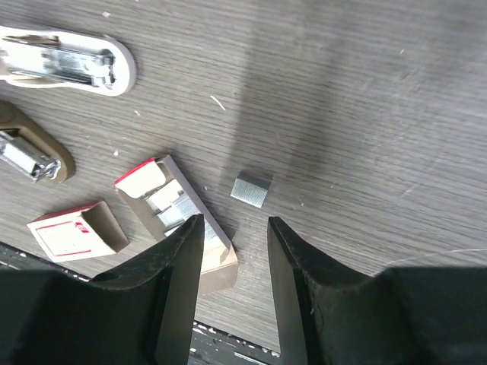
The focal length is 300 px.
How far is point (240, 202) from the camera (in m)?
0.18
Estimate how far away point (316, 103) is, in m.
0.14
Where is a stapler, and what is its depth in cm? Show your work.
Pixel: (29, 150)
Endpoints: (13, 166), (43, 130)
Size in the image = √((43 - 13)² + (166 - 130)²) = 47 px
Actual size ≈ 2.9 cm
Distance from the camera = focal length × actual size / size in the image = 300 × 2.9 / 47 = 18.5 cm
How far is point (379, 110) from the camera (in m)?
0.13
